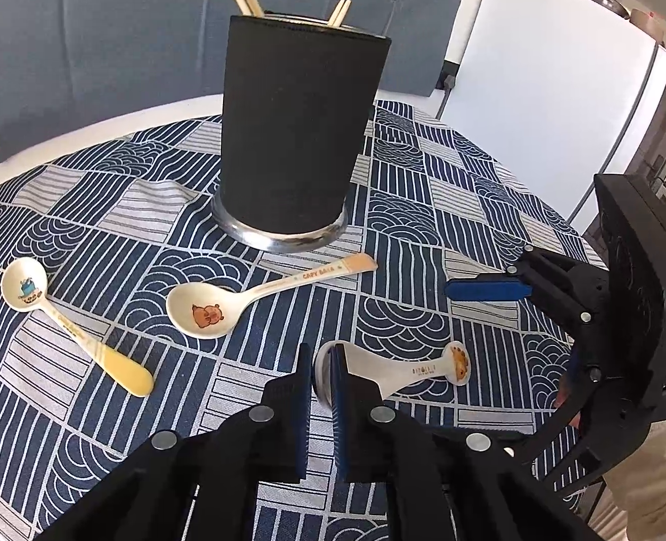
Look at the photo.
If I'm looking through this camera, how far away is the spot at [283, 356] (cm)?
About 18 cm from the camera.

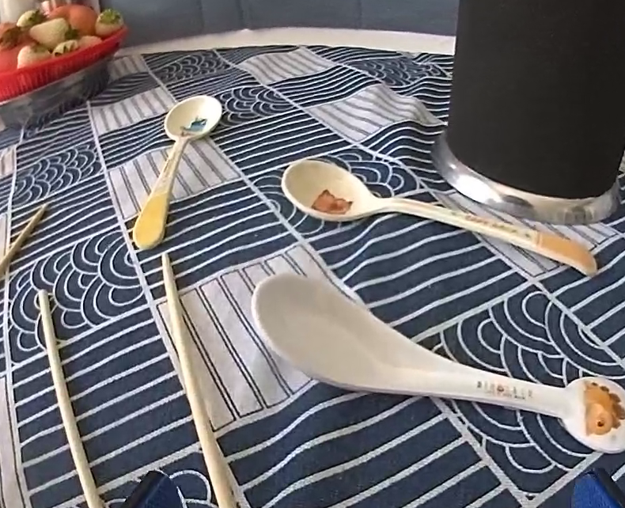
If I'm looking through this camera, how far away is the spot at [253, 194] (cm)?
About 26 cm from the camera.

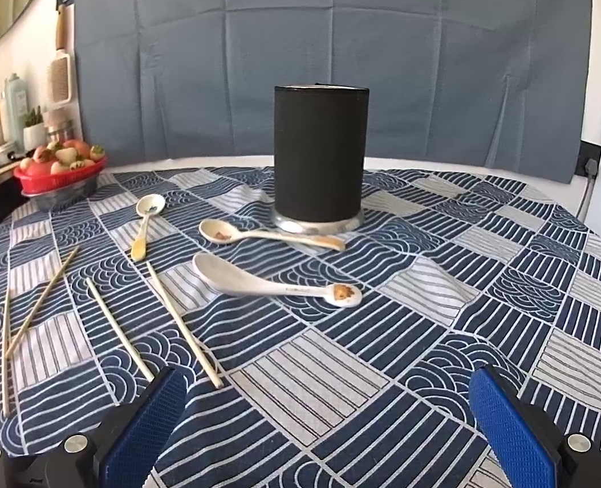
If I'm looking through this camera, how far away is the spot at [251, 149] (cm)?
About 70 cm from the camera.

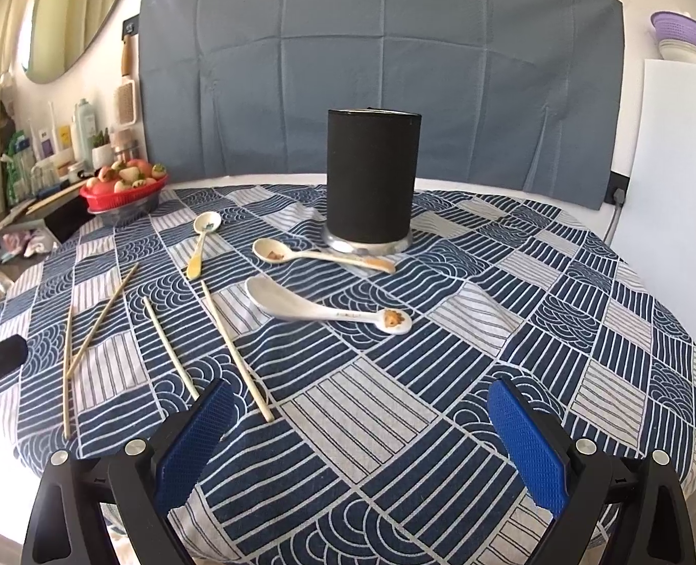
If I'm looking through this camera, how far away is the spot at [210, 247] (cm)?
About 37 cm from the camera.

